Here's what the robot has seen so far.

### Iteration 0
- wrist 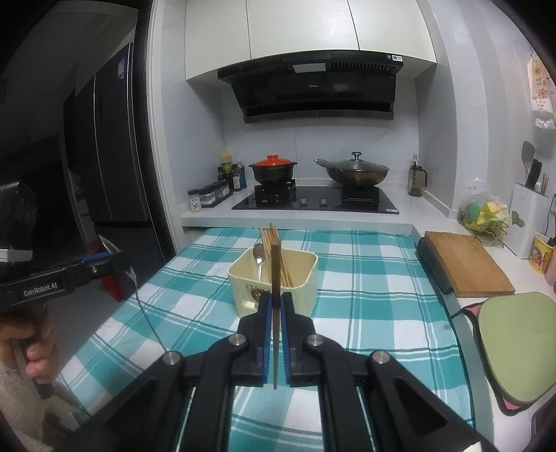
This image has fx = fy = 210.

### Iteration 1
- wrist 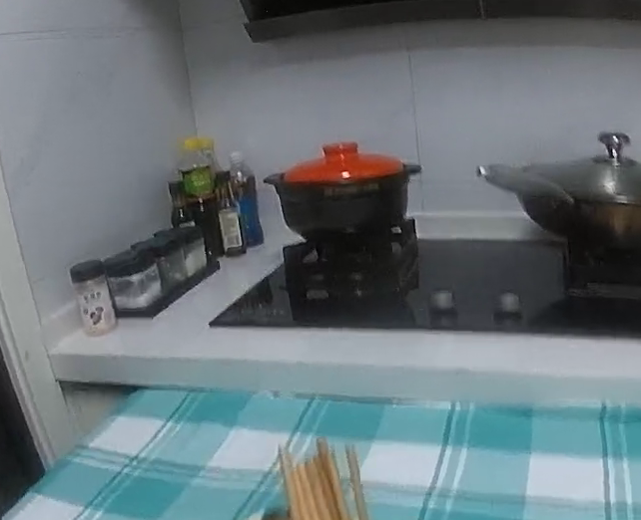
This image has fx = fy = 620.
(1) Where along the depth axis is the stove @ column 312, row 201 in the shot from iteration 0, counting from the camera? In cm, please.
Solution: Approximately 98.2 cm.
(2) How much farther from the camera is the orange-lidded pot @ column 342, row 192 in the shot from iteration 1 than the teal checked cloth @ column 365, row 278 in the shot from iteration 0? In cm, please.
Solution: 38.3 cm.
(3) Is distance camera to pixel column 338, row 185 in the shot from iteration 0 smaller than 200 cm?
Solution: Yes.
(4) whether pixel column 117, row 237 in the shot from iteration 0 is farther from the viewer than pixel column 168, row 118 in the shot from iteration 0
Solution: Yes.
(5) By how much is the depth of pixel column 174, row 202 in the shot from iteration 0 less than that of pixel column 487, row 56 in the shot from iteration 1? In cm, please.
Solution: 17.2 cm.
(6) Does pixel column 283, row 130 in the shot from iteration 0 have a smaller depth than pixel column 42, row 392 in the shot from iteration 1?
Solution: No.
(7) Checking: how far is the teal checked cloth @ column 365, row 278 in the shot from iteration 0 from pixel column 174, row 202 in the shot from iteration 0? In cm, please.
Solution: Approximately 87.6 cm.
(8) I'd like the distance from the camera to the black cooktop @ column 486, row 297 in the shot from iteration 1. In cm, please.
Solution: Approximately 86.4 cm.
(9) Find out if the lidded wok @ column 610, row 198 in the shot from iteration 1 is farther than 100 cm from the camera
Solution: No.
